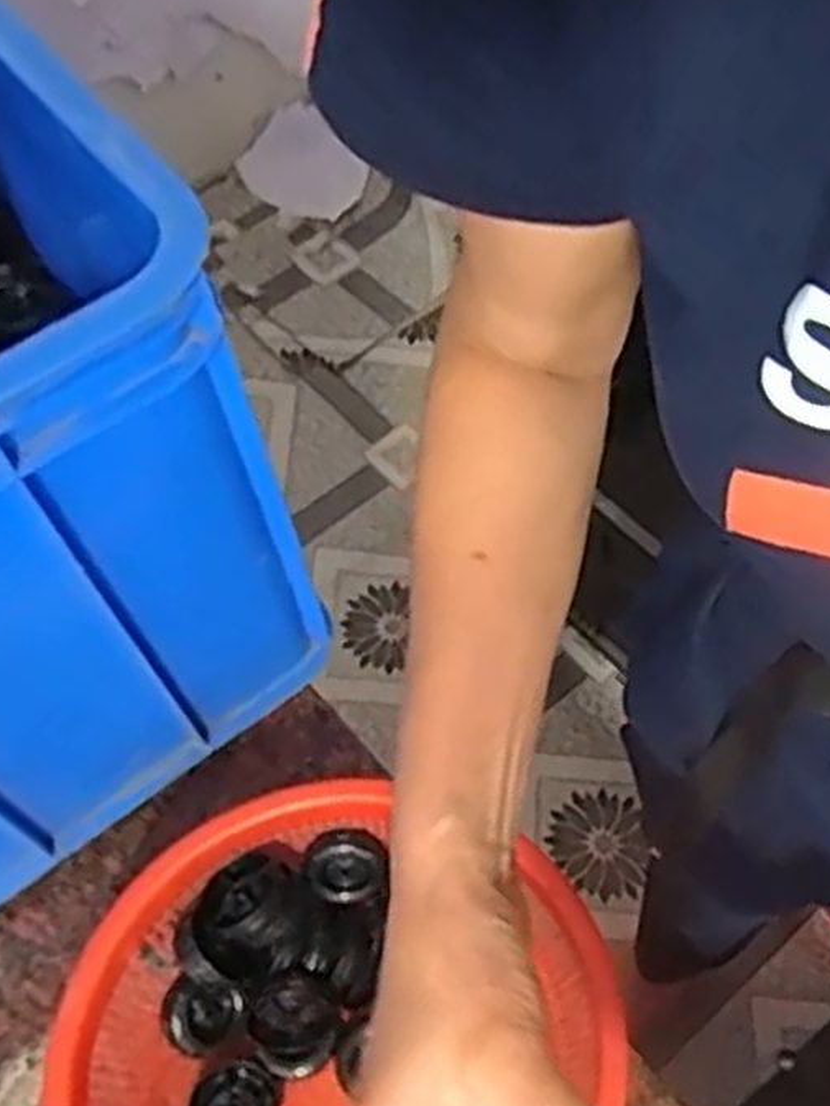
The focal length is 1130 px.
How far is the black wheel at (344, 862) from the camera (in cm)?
63.5
